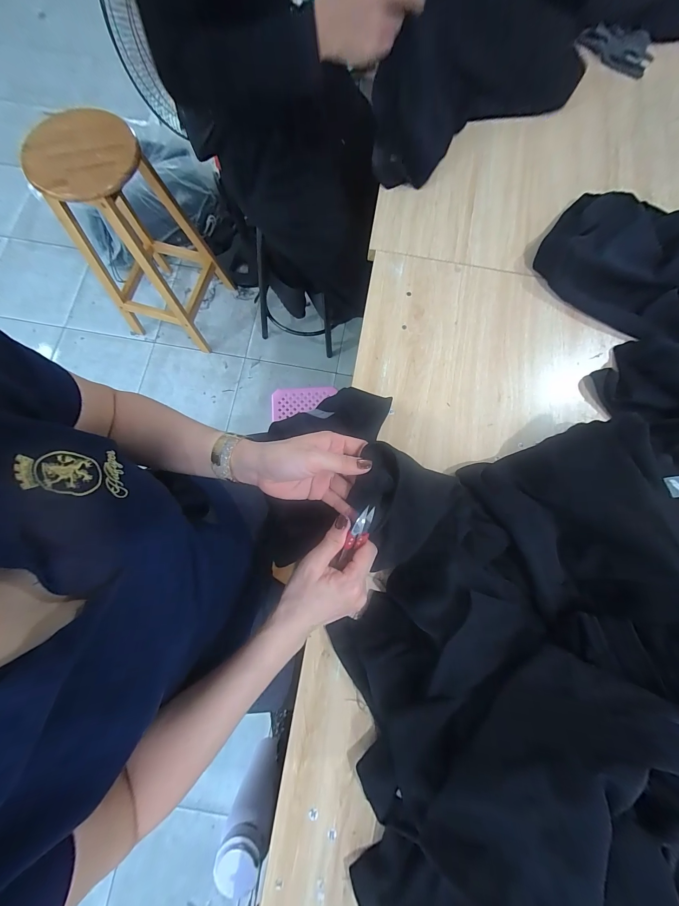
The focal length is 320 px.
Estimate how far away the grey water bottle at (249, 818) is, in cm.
56.7
